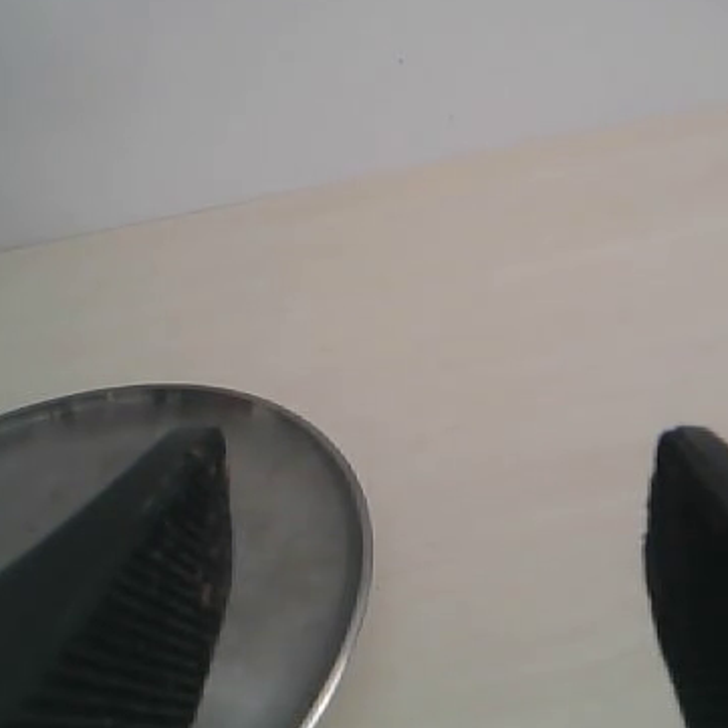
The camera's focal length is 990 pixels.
(1) How far forward is the silver plate near x=307, y=553, measured from the fingertips along where the gripper points? I need it in inches.
Solution: 8.7 inches
(2) how far to strafe and how far to raise or lower to aim at the silver plate near x=307, y=553
I need it in inches.
Solution: left by 2.0 inches and down by 7.3 inches
